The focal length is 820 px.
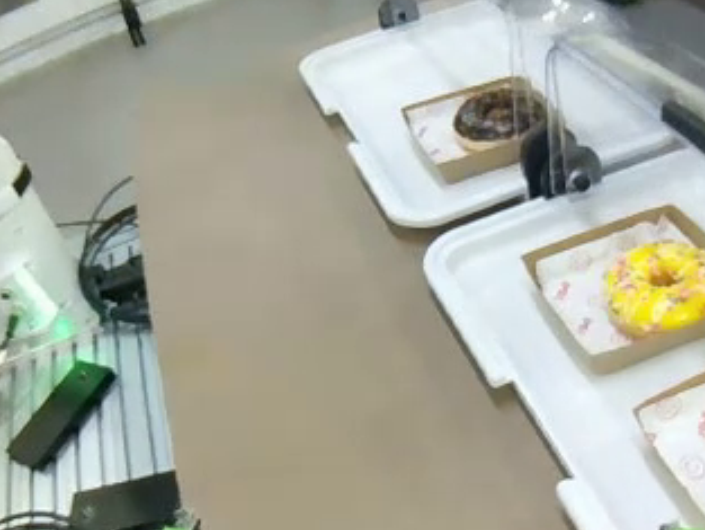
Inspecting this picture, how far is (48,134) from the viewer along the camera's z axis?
3.311 m

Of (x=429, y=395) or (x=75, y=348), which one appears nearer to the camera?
(x=429, y=395)

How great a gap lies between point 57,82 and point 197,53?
788mm

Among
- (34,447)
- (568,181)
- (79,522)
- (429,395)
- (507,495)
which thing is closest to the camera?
(507,495)

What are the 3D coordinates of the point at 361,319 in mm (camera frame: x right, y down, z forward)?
(7, 45, 682)

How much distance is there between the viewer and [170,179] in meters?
0.964

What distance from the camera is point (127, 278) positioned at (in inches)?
40.73

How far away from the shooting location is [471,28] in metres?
1.071

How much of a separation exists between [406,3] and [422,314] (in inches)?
21.85

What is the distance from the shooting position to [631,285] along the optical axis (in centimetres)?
58.5

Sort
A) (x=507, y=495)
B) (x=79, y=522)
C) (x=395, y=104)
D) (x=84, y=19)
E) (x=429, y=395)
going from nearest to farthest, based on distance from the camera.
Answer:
(x=507, y=495) → (x=429, y=395) → (x=79, y=522) → (x=395, y=104) → (x=84, y=19)

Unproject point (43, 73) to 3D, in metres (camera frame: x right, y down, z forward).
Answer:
(-1.615, -1.014, 4.008)

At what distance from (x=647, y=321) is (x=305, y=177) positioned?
43.6cm

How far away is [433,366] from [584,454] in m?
0.148

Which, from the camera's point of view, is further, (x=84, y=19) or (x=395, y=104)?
(x=84, y=19)

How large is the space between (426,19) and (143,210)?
46.6cm

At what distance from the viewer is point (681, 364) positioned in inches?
21.54

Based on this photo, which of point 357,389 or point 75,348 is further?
point 75,348

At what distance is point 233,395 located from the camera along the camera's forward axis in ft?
2.132

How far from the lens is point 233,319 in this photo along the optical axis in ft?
2.379

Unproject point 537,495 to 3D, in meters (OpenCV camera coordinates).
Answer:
(0.119, 0.148, 0.506)

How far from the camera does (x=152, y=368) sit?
36.44 inches

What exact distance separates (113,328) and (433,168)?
18.08 inches
